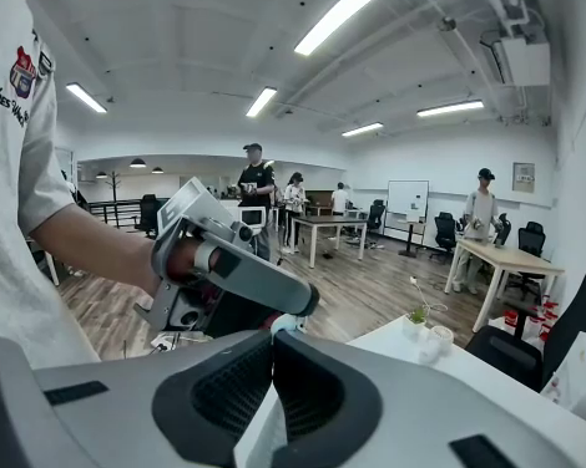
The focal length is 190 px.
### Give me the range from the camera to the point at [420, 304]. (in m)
2.00 meters

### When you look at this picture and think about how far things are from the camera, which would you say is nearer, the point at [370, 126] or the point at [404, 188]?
The point at [370, 126]

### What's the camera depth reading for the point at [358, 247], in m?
4.49 meters

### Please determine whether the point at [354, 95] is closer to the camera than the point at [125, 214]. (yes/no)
Yes

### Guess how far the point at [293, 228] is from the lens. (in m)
3.63 meters

